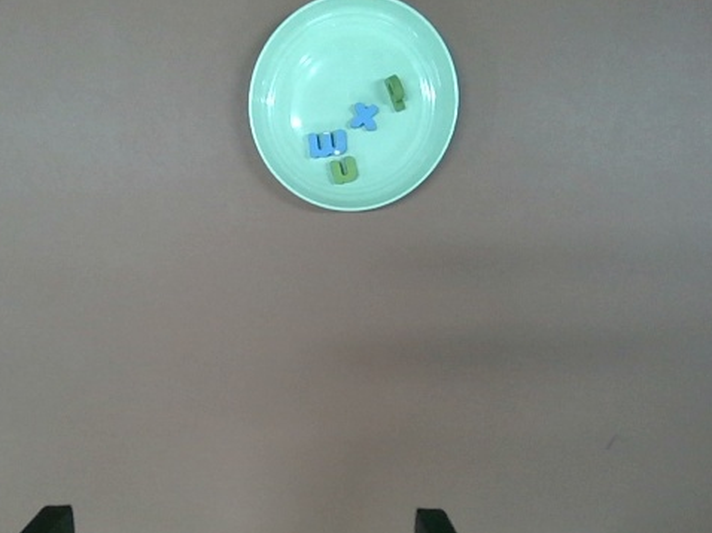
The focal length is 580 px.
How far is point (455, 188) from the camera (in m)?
0.591
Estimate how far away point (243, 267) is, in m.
0.617
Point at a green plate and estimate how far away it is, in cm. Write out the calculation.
Location: (326, 60)
Edge pixels: (249, 101), (458, 101)
Size in pixels = 458 - 249 = 209 px
Physical size ≈ 20.1 cm
Depth = focal length * physical size / size in pixels = 580 * 20.1 / 209 = 55.8 cm
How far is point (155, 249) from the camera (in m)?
0.615
